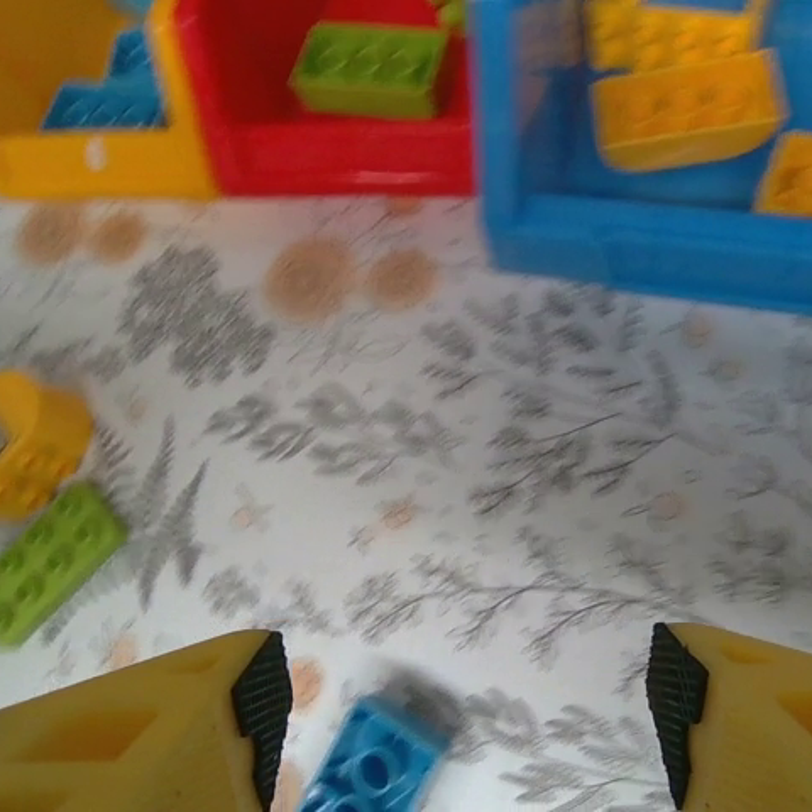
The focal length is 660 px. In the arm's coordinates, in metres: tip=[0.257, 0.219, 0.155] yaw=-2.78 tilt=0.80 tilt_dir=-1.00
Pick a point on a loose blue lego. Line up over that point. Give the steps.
Loose blue lego: at (362, 770)
Spot straight below the gripper: (555, 646)
Gap right in the image ~ -0.061 m
Gap up in the image ~ -0.036 m
Image right, in the arm's axes = (cos(yaw), sin(yaw)) = (cos(-2.78), sin(-2.78)) = (-0.935, -0.354)
Image up, in the arm's axes = (-sin(yaw), cos(yaw)) = (0.354, -0.935)
Move = gap right * image right + gap up * image up = -0.061 * (-0.935, -0.354) + (-0.036) * (0.354, -0.935) = (0.044, 0.055) m
Goal = tip + move = (0.257, 0.219) + (0.044, 0.055) = (0.301, 0.274) m
Distance to move = sqrt(0.044**2 + 0.055**2) = 0.070 m
Lined up to begin with (within 0.02 m)? 0.070 >= 0.02, so no
